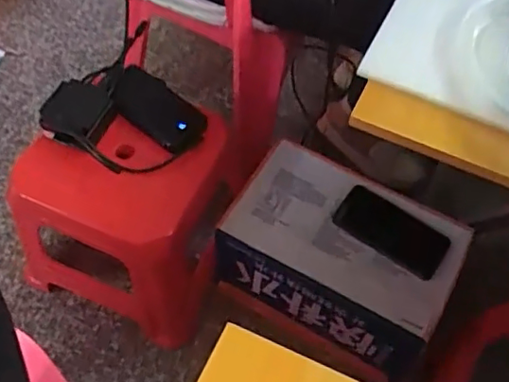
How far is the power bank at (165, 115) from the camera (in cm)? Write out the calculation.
Edges: (118, 80), (197, 140)
True size across the line of sight: about 14.0 cm
Apparent size = sqrt((197 - 118)^2 + (140 - 80)^2) = 99 px
Focal length: about 590 px
Distance = focal length * true size / apparent size = 590 * 14.0 / 99 = 83.4 cm
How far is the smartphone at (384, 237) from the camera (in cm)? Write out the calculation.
Edges: (342, 201), (441, 262)
True size across the line of sight: about 17.1 cm
Apparent size = sqrt((441 - 342)^2 + (262 - 201)^2) = 116 px
Distance = focal length * true size / apparent size = 590 * 17.1 / 116 = 87.0 cm
